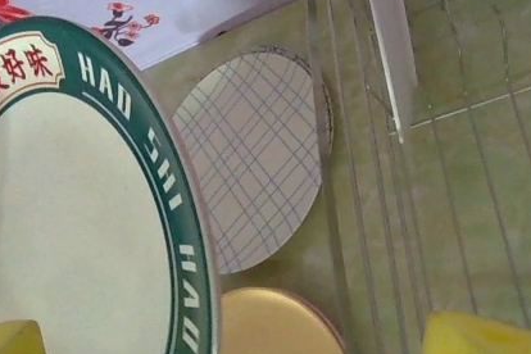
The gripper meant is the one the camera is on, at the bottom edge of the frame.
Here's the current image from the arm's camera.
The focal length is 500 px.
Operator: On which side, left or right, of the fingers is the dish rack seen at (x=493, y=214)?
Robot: Easy: right.
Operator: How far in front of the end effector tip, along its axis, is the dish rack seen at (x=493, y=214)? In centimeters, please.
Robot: It's 25.4 cm.
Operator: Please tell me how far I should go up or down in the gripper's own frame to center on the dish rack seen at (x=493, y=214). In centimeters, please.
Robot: It's 13.6 cm down in the gripper's frame.
